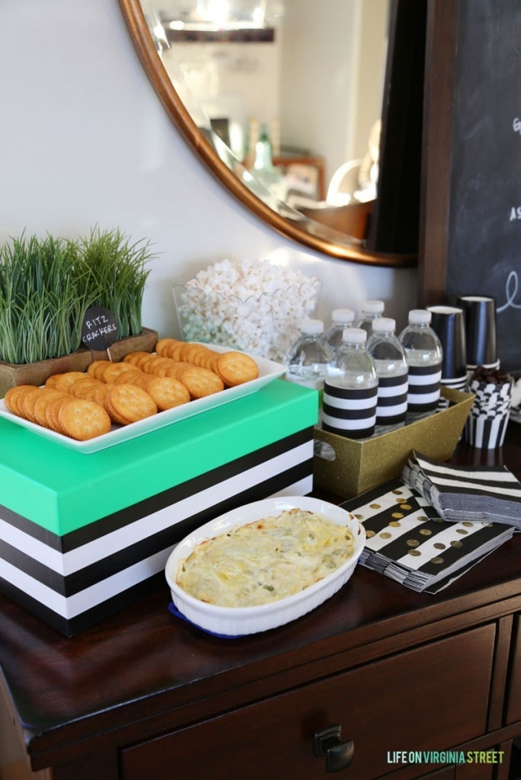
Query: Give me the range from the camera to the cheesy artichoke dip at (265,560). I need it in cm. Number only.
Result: 120.4
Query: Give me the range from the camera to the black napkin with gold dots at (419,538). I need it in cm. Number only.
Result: 131.2
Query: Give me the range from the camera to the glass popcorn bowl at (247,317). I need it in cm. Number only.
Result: 148.4
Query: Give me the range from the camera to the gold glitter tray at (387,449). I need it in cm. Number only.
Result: 141.9
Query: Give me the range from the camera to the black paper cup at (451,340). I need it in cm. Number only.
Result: 160.6
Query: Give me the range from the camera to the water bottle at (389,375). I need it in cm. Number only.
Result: 144.9
